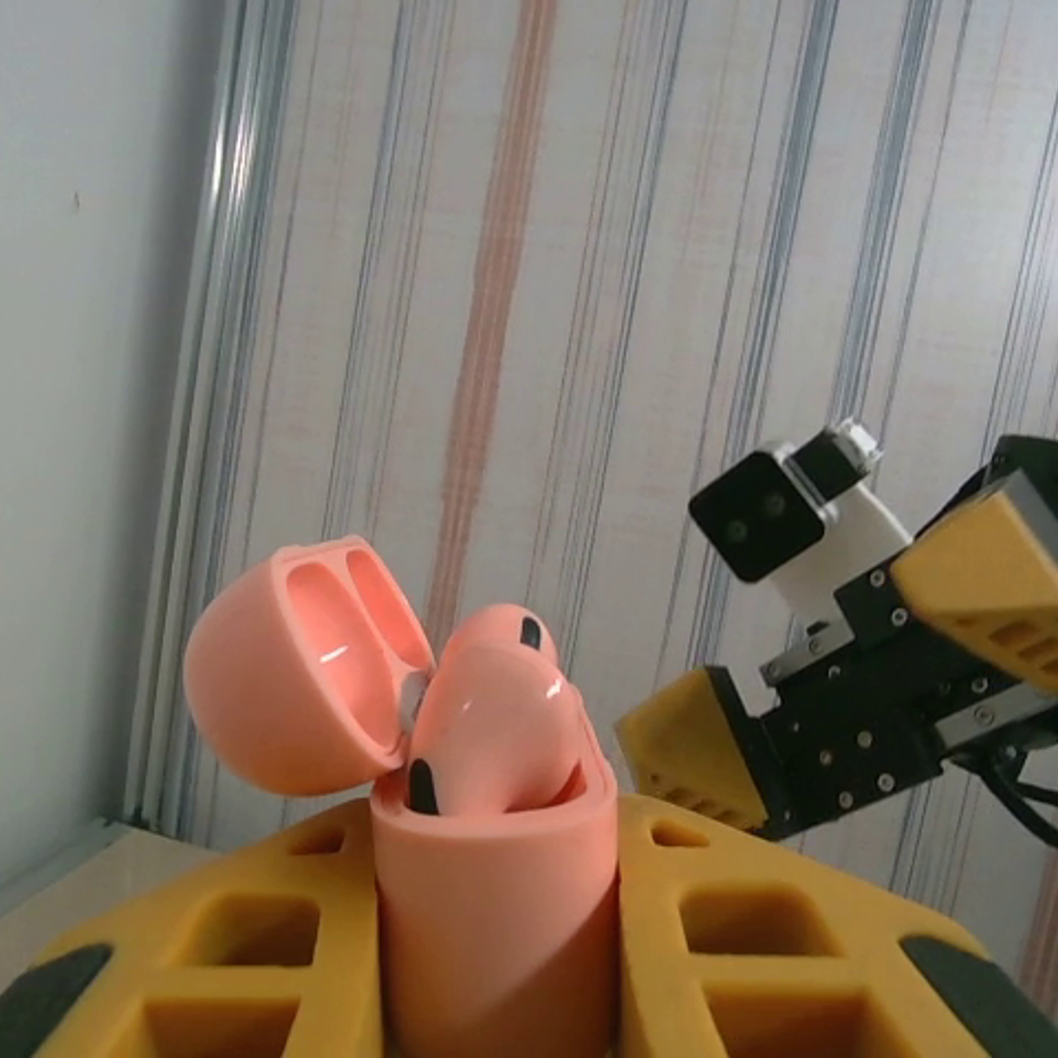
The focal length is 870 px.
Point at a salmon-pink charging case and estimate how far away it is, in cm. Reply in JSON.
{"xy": [305, 651], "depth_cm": 7.5}
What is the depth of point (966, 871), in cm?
68.7
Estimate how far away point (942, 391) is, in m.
0.664
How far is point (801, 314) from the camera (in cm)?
68.3
